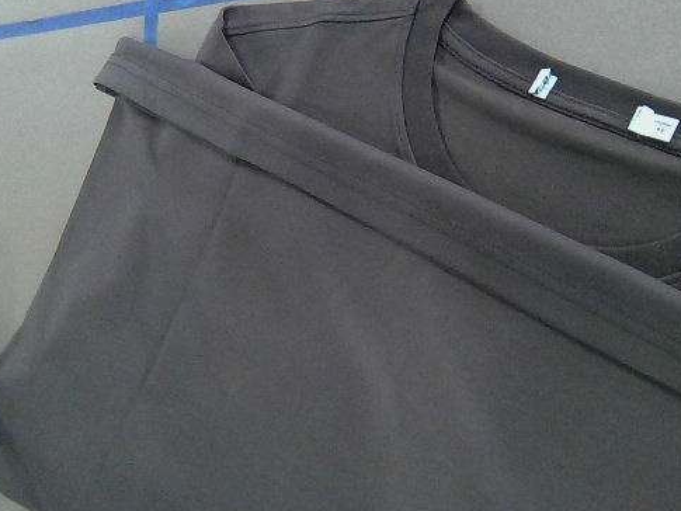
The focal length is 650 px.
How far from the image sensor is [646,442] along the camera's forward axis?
29.5 cm

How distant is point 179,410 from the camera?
0.368 meters

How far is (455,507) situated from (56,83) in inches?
13.59

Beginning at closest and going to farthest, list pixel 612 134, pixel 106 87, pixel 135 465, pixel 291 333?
pixel 612 134 < pixel 291 333 < pixel 135 465 < pixel 106 87

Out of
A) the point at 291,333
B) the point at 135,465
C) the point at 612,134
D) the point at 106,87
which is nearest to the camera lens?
the point at 612,134

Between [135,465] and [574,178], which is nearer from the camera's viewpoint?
[574,178]

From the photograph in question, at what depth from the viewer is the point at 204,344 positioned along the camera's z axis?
0.366 metres

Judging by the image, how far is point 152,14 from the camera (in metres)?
0.392

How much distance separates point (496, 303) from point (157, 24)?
25.9 centimetres

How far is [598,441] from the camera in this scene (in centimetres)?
30.1

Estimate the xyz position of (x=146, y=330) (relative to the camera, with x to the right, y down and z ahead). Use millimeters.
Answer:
(-112, 43, 378)

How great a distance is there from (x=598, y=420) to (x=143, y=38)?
33.1cm

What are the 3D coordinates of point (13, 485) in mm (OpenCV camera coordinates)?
(-199, 140, 400)

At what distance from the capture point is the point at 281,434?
1.142 feet

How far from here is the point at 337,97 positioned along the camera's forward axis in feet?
1.146

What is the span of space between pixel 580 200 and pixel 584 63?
6.7 cm

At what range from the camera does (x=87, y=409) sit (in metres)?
0.388

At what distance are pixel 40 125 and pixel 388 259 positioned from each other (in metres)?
0.248

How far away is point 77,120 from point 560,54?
0.946 feet

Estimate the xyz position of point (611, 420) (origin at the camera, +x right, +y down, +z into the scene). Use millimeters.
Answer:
(124, 75, 300)

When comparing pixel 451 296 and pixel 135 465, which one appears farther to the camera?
pixel 135 465

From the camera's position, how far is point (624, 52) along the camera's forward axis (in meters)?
0.307

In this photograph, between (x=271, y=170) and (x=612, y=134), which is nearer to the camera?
(x=612, y=134)
